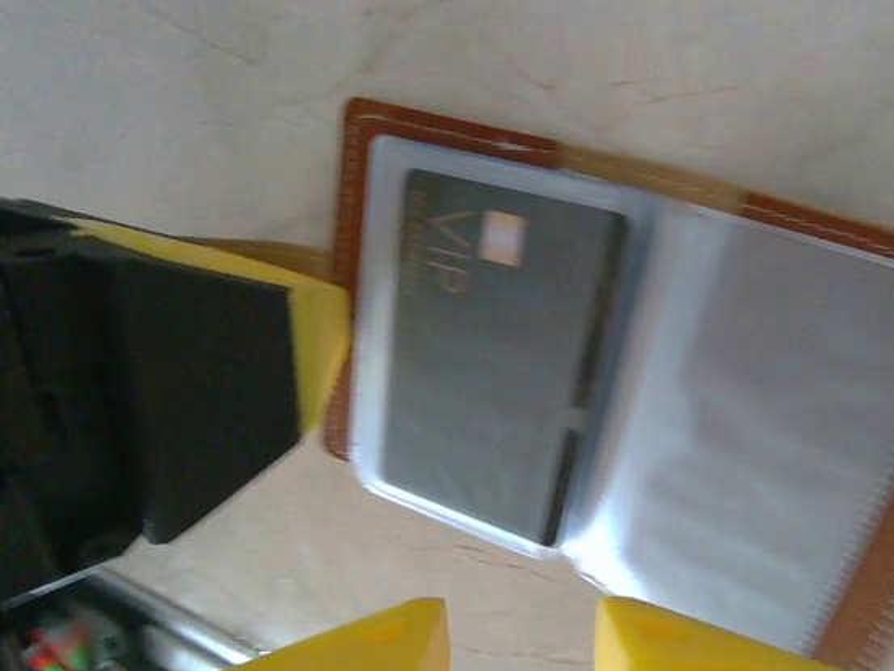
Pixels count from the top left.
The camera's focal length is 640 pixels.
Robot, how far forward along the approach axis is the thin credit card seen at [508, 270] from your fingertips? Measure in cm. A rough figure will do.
approx. 7 centimetres
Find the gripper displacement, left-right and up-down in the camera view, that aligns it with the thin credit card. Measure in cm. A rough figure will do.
0 centimetres to the left, 3 centimetres up
